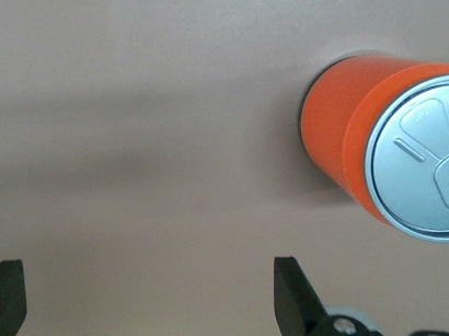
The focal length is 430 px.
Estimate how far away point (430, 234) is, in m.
0.41
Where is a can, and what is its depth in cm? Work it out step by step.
Position in the image: (419, 138)
Edge pixels: (403, 231), (425, 62)
Span in pixels = √((425 − 403)² + (231 − 62)²) = 170 px
Actual span ≈ 16.7 cm
Distance = focal length × actual span ÷ span in pixels = 430 × 16.7 ÷ 170 = 42.2 cm
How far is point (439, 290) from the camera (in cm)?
63.7
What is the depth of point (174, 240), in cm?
63.6
